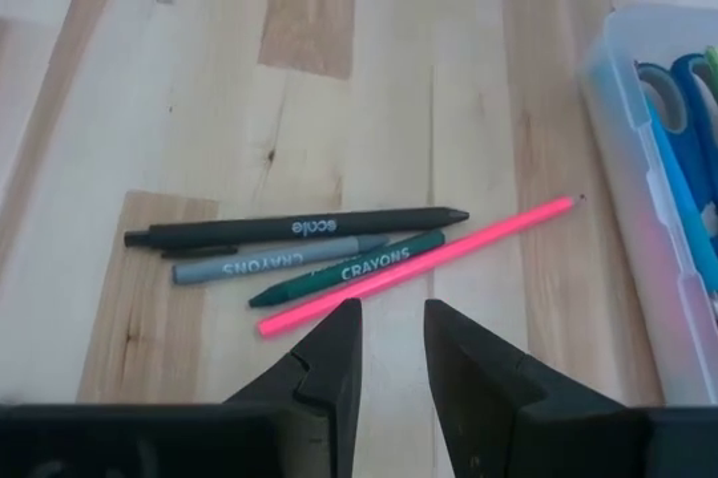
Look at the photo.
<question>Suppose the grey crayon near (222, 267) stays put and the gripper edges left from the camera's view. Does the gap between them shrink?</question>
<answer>yes</answer>
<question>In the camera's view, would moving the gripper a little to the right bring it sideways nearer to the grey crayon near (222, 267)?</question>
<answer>no</answer>
